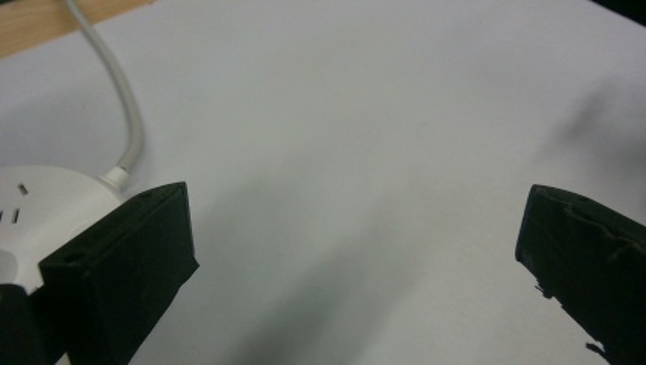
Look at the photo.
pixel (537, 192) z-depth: 0.081 m
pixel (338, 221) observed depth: 0.205 m
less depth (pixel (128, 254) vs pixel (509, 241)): pixel (128, 254)
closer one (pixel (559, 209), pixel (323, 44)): pixel (559, 209)
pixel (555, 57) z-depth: 0.326 m
